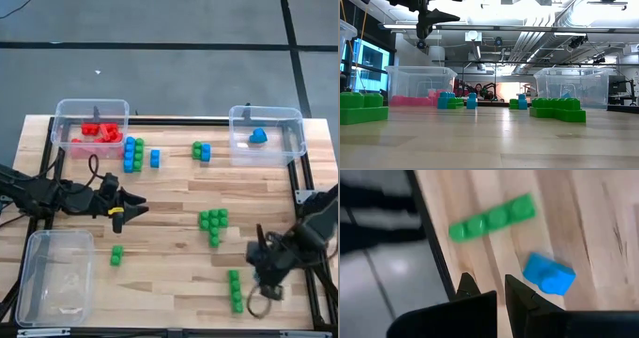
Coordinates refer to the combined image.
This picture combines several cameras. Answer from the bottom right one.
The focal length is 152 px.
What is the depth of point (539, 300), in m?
0.069
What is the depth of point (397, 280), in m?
1.433
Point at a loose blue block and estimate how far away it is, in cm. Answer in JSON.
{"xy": [548, 273], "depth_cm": 19.0}
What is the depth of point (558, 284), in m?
0.189
